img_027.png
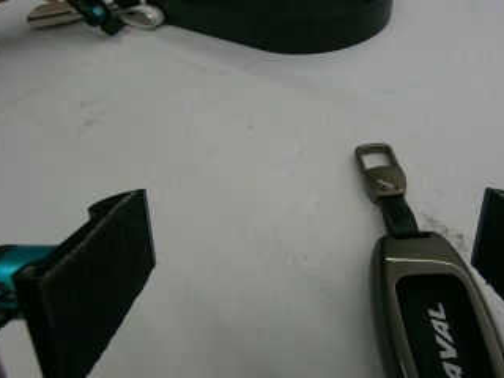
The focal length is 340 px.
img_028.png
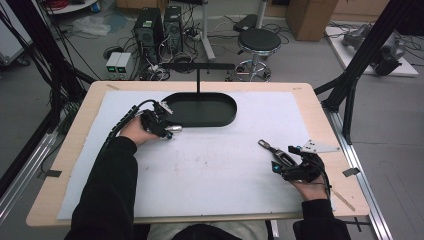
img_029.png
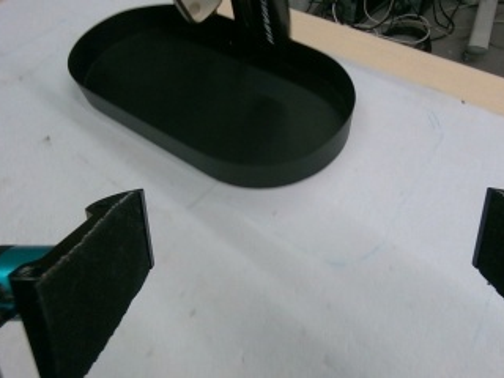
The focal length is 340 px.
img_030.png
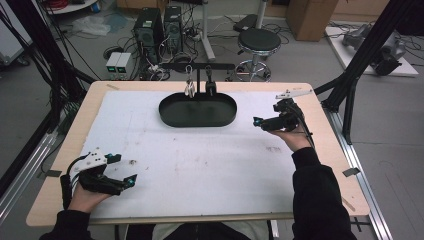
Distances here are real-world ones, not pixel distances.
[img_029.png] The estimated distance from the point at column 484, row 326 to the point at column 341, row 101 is 8 inches.
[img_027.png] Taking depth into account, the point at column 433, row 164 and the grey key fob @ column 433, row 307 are 4 inches apart.
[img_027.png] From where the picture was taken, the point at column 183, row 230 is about 7 inches away.
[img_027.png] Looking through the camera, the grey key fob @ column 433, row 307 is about 5 inches away.
